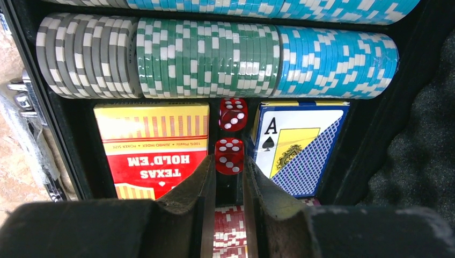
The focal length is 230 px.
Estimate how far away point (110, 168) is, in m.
0.152
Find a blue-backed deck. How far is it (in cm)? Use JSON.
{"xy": [295, 145], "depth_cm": 17.3}
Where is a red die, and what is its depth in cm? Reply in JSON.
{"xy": [229, 155], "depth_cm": 14.0}
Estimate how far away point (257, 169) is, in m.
0.117
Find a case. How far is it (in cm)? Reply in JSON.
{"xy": [59, 140], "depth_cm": 12.7}
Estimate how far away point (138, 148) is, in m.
0.149
